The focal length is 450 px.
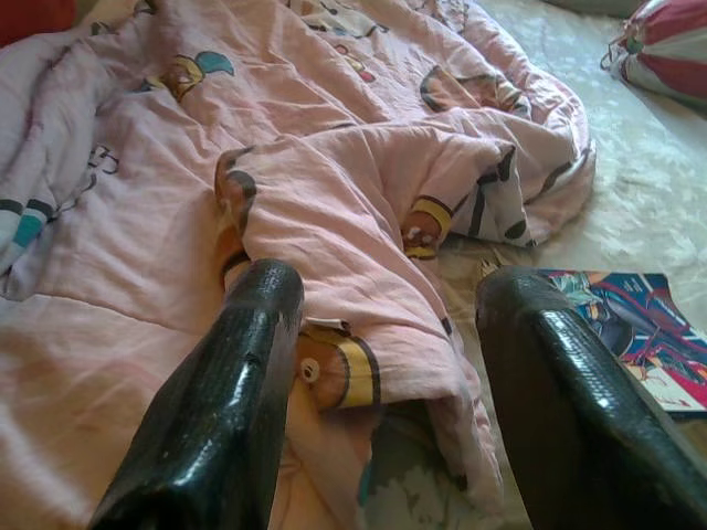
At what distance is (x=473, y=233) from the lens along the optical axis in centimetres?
43.8

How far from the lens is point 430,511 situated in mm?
293

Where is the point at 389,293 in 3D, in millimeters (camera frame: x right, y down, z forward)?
(21, 17, 272)

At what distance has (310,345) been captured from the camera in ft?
0.795

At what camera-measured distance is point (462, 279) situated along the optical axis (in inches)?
16.38

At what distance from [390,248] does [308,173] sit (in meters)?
0.087

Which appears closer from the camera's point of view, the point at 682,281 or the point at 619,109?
the point at 682,281

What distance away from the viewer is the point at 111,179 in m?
0.387

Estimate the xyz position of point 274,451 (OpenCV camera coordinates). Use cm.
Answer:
(-1.4, 3.2, 7.6)

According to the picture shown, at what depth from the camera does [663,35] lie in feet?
2.794

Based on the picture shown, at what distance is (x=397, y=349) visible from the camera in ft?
0.771

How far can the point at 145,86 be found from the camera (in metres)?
0.501

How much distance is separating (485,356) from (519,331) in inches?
1.02

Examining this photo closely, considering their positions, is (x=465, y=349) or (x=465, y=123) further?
(x=465, y=123)

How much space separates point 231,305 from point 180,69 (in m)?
0.533

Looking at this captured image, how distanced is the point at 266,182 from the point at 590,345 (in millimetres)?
285

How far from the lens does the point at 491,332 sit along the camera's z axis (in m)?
0.094

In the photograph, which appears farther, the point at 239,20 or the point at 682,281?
the point at 239,20

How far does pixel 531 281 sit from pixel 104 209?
35.9 cm

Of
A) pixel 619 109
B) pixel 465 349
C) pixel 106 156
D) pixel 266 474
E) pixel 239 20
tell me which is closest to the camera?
pixel 266 474

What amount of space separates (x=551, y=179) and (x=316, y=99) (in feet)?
0.967

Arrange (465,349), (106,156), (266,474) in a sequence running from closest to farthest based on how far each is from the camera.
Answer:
1. (266,474)
2. (465,349)
3. (106,156)

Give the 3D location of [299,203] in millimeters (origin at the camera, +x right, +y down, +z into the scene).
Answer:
(-38, -43, 308)
